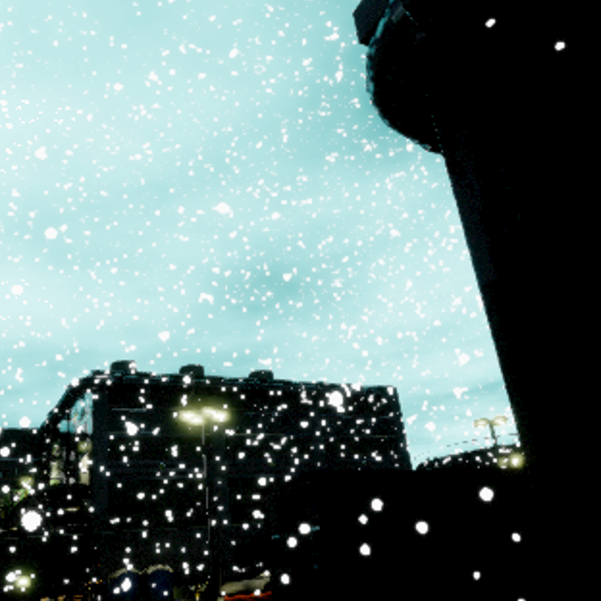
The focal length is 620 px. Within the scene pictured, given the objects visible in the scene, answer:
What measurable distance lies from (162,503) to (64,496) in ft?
21.7

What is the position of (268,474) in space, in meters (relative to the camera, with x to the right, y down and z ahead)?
(-2.43, 12.29, 42.67)

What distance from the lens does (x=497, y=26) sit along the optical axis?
9.50m

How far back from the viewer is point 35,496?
1410 inches

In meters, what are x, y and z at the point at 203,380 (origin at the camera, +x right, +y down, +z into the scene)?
(-6.81, 5.62, 41.42)

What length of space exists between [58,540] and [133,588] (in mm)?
5123

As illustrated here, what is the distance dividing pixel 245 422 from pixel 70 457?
12935 millimetres

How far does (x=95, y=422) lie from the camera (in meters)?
37.7

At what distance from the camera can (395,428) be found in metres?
49.4

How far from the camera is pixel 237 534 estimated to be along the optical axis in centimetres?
3975

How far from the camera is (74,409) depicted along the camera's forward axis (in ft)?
144

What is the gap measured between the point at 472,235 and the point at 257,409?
37112 mm

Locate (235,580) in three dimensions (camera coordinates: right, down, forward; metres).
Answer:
(-4.27, 17.87, 38.61)

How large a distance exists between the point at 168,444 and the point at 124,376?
540 centimetres

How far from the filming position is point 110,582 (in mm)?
33881

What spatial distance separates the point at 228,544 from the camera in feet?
128

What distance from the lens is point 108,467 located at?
1466 inches
